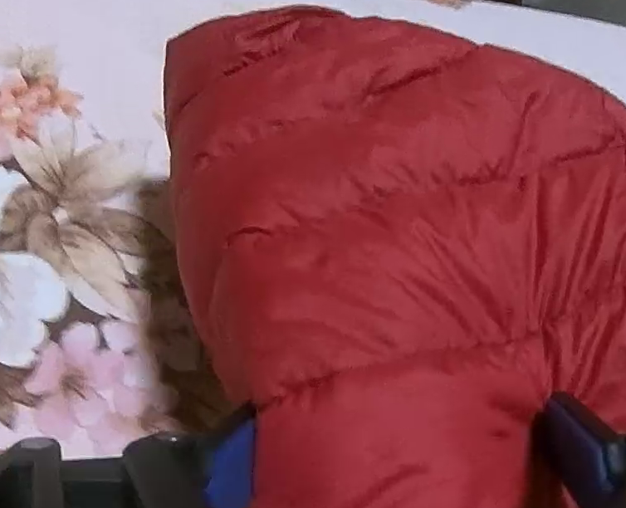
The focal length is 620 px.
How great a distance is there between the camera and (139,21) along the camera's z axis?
0.473 metres

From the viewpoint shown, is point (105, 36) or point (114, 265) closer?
point (114, 265)

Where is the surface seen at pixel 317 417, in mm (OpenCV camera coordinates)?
(0, 31, 116)

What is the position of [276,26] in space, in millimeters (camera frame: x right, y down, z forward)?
(-14, -75, 195)

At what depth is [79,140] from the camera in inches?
13.64

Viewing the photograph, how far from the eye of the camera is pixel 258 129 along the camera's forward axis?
16.6cm

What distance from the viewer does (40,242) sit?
283 millimetres

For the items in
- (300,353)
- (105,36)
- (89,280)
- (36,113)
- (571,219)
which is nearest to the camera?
(300,353)

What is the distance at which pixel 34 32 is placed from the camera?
434 millimetres

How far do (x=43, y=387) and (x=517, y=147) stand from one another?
0.195 m

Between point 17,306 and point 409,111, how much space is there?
7.54 inches

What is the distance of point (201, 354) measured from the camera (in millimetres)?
256

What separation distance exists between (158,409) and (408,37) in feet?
0.537

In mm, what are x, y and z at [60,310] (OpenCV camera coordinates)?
(-112, 24, 257)

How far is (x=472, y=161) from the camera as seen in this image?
6.17 inches

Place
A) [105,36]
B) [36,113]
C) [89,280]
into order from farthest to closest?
1. [105,36]
2. [36,113]
3. [89,280]

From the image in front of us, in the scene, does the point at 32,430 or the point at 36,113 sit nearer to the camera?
the point at 32,430

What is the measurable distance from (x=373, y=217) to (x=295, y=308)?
2.9 cm

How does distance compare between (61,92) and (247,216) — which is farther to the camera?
(61,92)

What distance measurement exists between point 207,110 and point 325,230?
0.061 metres

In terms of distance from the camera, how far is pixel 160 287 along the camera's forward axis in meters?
0.278

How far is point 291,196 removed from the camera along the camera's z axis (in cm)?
14.6
